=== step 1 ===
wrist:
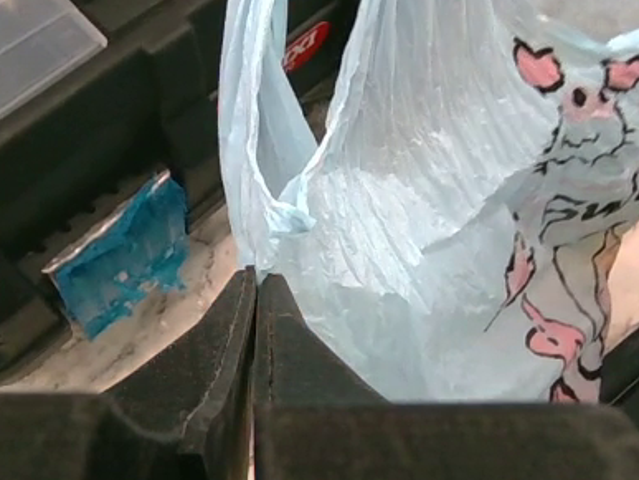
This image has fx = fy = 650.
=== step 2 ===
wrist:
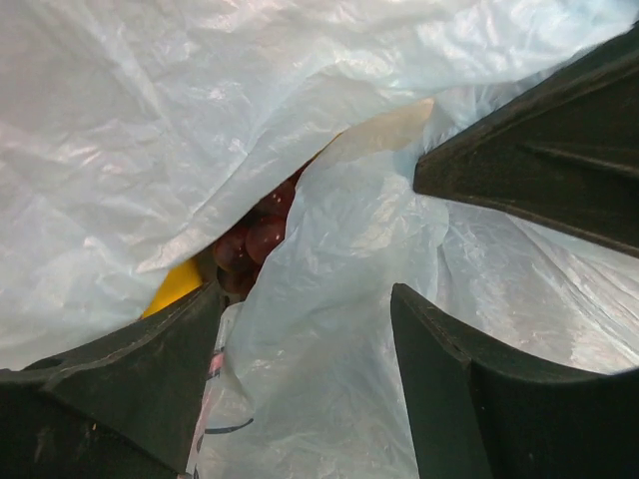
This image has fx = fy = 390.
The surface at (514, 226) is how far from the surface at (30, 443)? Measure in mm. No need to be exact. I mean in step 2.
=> 167 millimetres
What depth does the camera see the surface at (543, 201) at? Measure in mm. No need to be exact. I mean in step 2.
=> 119 millimetres
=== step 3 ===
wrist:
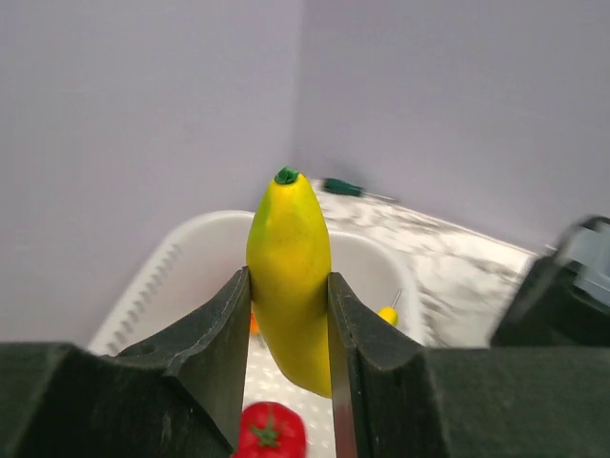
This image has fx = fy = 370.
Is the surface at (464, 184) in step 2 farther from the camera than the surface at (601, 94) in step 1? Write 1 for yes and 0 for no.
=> 0
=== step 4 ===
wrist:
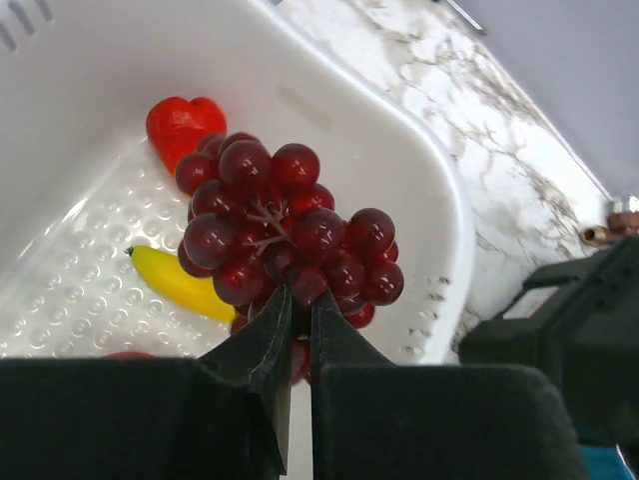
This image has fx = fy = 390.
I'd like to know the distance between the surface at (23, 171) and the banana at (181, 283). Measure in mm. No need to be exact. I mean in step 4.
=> 124 millimetres
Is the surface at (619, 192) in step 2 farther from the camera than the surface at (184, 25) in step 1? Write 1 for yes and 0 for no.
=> 0
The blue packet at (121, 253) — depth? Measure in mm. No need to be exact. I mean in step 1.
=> 270 millimetres
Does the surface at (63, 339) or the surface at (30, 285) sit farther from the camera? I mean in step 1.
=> the surface at (63, 339)
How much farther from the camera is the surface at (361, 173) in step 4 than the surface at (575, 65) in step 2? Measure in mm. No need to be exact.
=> 194 millimetres
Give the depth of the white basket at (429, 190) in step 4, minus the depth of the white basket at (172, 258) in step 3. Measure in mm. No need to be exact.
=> -161 millimetres
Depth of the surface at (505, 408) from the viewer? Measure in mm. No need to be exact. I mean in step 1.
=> 36 millimetres
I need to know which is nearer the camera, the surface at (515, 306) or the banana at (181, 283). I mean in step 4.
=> the banana at (181, 283)
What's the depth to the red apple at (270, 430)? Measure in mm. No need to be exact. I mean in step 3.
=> 357 millimetres
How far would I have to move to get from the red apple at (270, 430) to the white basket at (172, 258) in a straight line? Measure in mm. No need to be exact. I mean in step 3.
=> 209 millimetres
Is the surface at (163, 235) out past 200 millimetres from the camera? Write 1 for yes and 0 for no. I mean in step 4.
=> 1
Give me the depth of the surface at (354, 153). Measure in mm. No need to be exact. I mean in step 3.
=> 747 millimetres
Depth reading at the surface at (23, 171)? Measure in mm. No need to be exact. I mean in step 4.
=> 253 millimetres
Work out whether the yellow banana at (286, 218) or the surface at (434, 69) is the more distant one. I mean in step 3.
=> the surface at (434, 69)
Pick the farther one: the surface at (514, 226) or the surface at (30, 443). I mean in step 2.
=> the surface at (514, 226)
